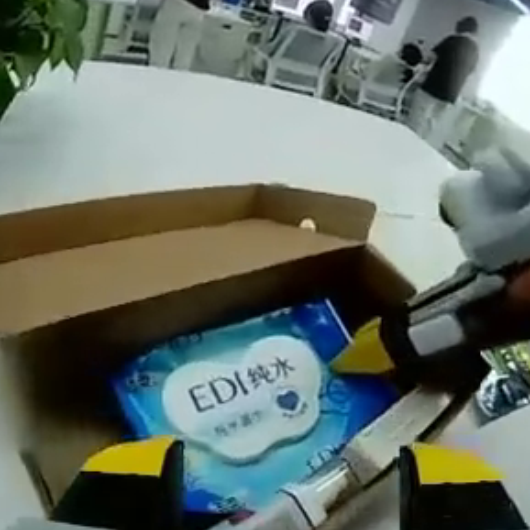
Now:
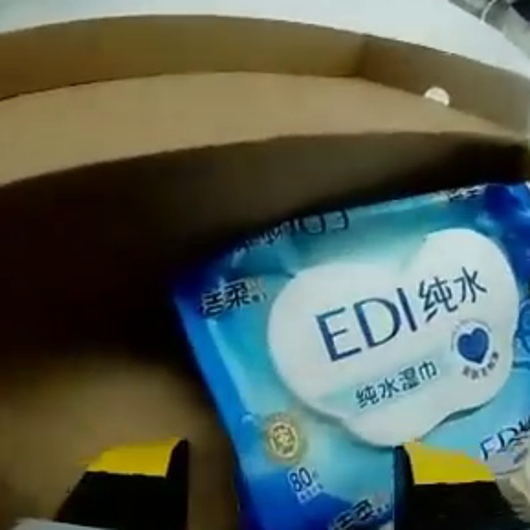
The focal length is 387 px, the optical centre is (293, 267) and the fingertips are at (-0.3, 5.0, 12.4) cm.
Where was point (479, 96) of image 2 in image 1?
[335, 220]
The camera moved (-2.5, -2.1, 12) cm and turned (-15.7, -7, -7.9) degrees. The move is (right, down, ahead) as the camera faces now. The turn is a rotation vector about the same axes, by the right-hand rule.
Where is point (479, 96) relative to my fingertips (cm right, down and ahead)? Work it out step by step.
Same point in image 1: (335, 220)
Lens distortion: too large to triangulate
Estimated depth ≈ 20.9 cm
Right of the camera ≈ 11.9 cm
Down from the camera ≈ -10.9 cm
From the fingertips = (right, down, depth) - fingertips = (11.9, -10.9, 20.9) - (-0.3, 5.0, 12.4) = (12.2, -15.9, 8.5) cm
If I closed now, would that point be between the fingertips? no
